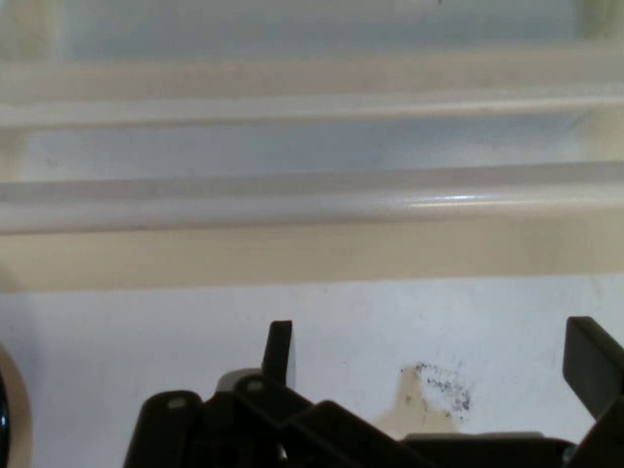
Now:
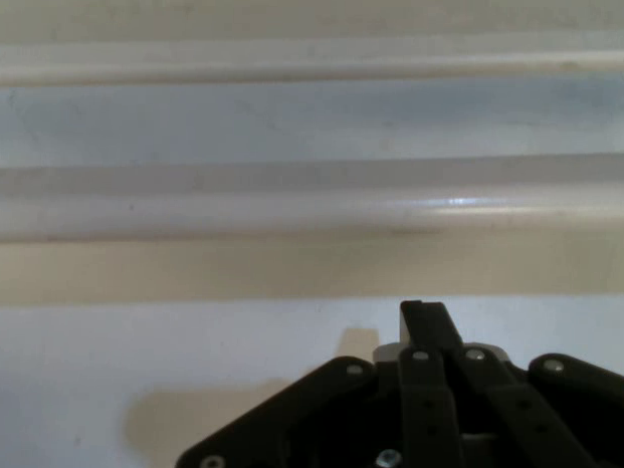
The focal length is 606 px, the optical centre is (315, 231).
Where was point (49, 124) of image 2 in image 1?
[106, 147]
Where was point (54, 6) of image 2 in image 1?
[148, 74]
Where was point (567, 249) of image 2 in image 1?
[518, 241]
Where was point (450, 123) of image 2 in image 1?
[426, 142]
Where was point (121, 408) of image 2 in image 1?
[169, 369]
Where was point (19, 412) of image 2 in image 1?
[89, 373]
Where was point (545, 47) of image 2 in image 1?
[468, 99]
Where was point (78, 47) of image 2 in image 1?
[167, 102]
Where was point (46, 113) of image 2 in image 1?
[104, 139]
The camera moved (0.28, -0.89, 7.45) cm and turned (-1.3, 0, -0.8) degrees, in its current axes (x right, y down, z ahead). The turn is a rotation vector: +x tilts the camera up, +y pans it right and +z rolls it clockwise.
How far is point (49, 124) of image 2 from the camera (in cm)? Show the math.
In image 1: (106, 147)
Lens distortion: small
Without the rotation = (106, 147) rotated by (1.3, 0, 0.8) degrees = (107, 130)
Parallax in x = 107 - 49 = 58 px
Pixels from centre = 107 - 315 = -208 px
Depth = (focal length × move right - pixels from centre × move ahead) / parallax = (606 × 0.28 - (-208) × 7.45) / 58 = (169.68 - (-1549.6)) / 58 = 1719.28 / 58 = 29.6 cm
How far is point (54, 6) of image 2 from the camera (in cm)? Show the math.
In image 1: (148, 74)
Lens distortion: small
Without the rotation = (148, 74) rotated by (1.3, 0, 0.8) degrees = (149, 57)
Parallax in x = 149 - 54 = 95 px
Pixels from centre = 149 - 315 = -166 px
Depth = (focal length × move right - pixels from centre × move ahead) / parallax = (606 × 0.28 - (-166) × 7.45) / 95 = (169.68 - (-1236.7)) / 95 = 1406.38 / 95 = 14.8 cm
